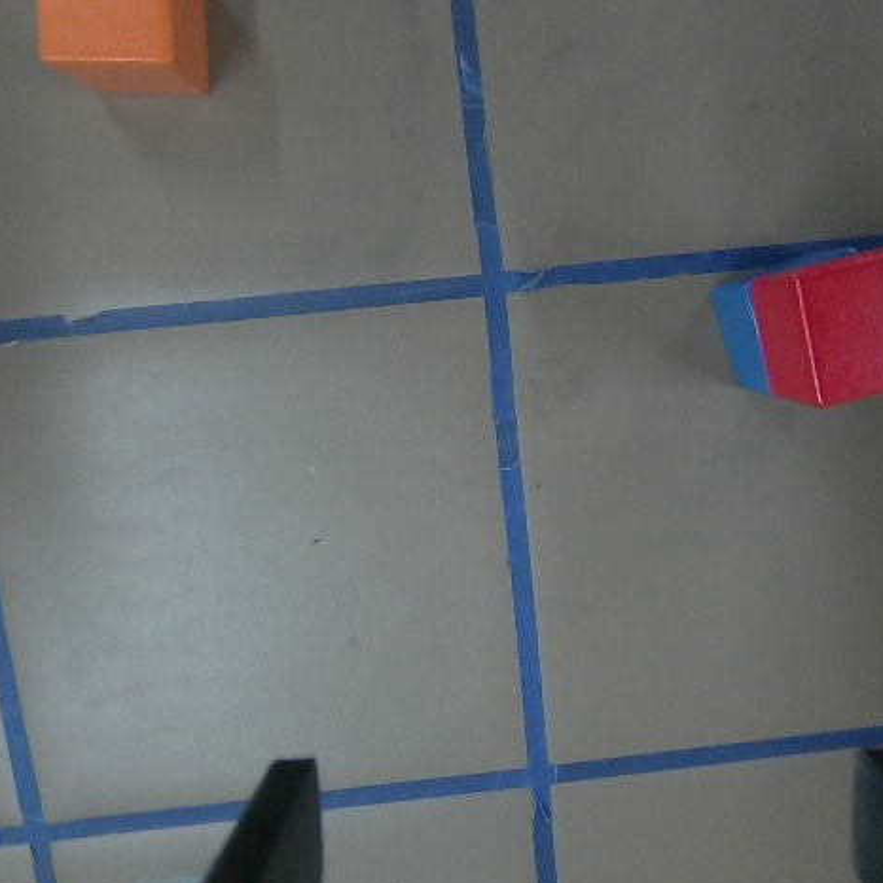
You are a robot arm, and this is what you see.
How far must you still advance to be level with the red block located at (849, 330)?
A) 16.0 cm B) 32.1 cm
A
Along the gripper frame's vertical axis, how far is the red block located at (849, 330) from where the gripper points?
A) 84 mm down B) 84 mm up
B
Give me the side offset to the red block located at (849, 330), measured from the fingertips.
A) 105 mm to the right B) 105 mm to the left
A
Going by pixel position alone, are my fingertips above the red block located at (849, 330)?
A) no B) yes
A
